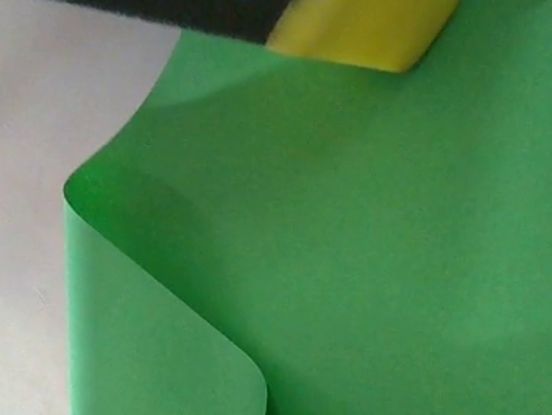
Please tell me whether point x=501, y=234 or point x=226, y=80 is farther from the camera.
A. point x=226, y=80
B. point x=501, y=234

A

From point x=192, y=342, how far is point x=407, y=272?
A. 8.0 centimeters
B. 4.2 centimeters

B

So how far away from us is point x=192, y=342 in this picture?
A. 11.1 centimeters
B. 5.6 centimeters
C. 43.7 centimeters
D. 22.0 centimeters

A

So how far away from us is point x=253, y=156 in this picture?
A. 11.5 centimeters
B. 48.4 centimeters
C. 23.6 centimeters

A

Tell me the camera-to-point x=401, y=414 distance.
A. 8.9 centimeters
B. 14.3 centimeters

A

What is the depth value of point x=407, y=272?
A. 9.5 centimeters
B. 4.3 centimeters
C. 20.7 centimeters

A

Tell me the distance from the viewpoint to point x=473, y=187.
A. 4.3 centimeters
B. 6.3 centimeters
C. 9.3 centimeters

C

